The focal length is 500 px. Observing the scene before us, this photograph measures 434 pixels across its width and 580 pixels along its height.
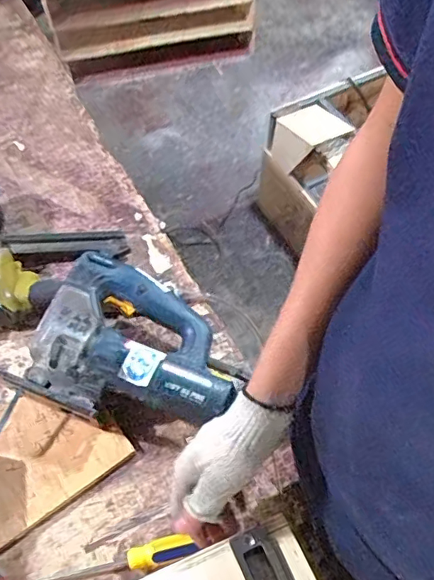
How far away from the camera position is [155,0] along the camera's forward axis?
79.80 inches

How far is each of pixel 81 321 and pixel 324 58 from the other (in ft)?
6.33

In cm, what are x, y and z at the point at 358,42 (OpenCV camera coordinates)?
(55.2, -96.3, 212.8)

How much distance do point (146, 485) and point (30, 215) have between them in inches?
18.66

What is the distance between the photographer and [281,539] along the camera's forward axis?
0.45m

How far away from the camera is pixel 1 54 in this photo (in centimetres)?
104.3

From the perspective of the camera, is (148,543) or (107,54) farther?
(107,54)

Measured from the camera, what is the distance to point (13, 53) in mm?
1049

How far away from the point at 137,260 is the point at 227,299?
2.875ft

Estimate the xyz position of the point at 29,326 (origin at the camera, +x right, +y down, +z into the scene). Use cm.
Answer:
(-26.3, 5.2, 68.5)

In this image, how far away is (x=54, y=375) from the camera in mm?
557

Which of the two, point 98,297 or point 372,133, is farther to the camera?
point 98,297

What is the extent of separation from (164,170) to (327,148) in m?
0.72

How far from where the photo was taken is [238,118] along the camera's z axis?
2.02m

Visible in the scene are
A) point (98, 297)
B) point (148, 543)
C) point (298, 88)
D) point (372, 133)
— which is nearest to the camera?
point (372, 133)

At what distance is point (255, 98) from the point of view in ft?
6.72

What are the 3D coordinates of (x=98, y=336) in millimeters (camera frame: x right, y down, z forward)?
(-139, 54, 575)

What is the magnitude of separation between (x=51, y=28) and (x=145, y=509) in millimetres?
2064

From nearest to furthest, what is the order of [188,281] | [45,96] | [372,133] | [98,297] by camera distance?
[372,133], [98,297], [188,281], [45,96]

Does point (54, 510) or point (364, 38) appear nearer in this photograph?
point (54, 510)

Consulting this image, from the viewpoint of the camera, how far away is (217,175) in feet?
6.19

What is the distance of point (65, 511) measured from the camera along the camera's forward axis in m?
0.54

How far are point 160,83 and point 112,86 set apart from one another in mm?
197
